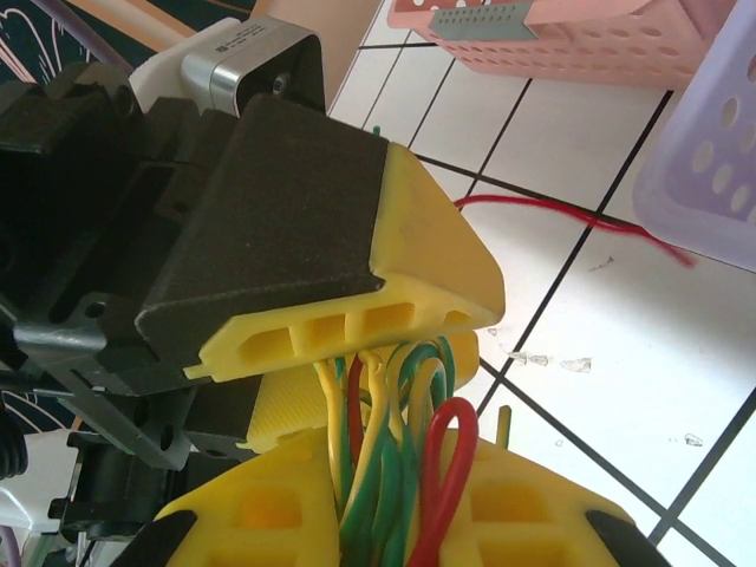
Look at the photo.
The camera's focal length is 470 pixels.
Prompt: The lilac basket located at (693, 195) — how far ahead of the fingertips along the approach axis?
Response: ~7.6 cm

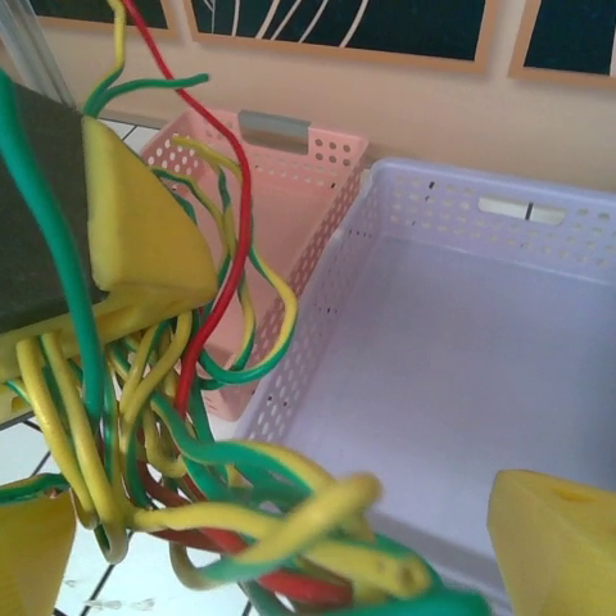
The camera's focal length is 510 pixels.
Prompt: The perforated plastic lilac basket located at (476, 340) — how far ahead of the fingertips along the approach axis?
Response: ~29.8 cm

